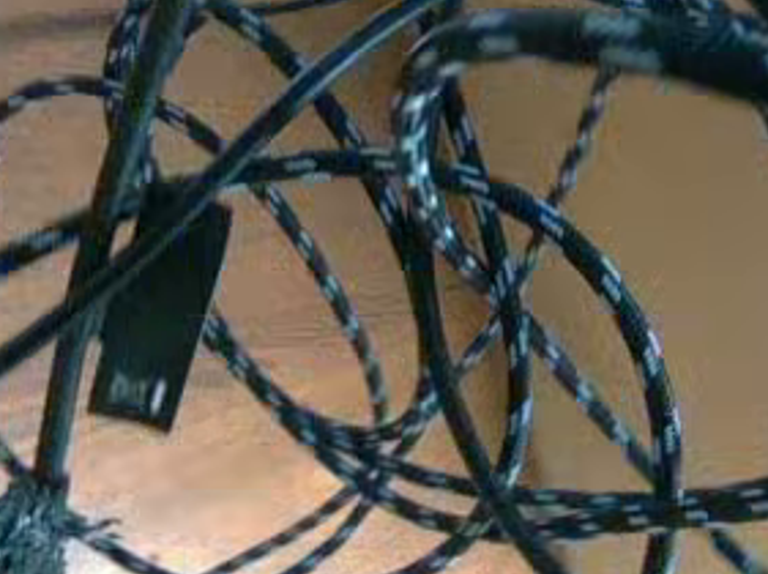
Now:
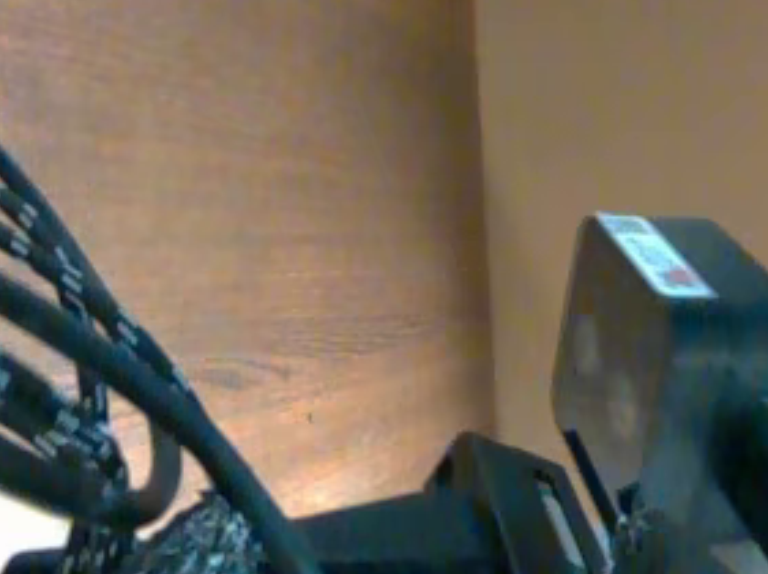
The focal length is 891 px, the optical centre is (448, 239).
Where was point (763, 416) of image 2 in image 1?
moved
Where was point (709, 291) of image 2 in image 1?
moved
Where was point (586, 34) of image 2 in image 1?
out of view
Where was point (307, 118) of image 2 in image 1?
[231, 120]
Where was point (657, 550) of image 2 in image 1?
on the gripper
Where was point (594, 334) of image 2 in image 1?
moved
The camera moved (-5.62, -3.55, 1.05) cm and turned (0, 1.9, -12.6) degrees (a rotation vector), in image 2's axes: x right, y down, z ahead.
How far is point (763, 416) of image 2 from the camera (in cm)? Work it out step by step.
In image 1: it moved, so can't triangulate
Estimated depth ≈ 12.9 cm
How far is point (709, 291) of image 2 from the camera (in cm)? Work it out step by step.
In image 1: it moved, so can't triangulate
Estimated depth ≈ 13.7 cm
